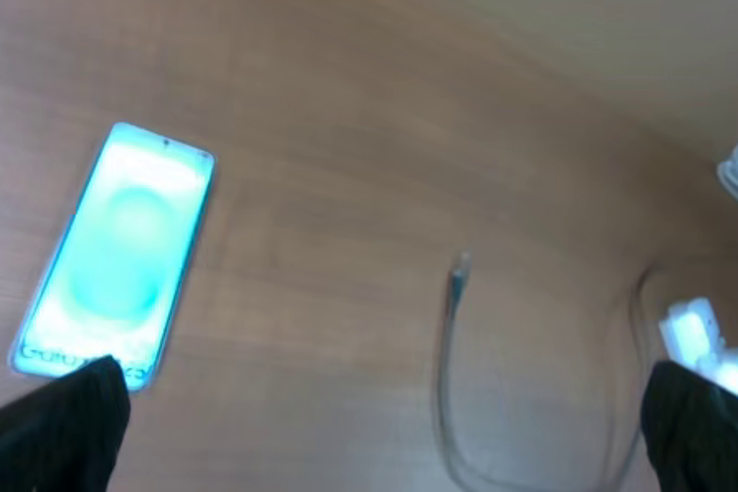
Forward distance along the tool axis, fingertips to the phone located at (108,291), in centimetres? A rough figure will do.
approx. 18 cm
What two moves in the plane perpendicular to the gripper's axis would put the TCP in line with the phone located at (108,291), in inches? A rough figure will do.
left by 6 in and down by 4 in
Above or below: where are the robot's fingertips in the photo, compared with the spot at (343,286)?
below
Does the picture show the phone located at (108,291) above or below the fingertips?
above
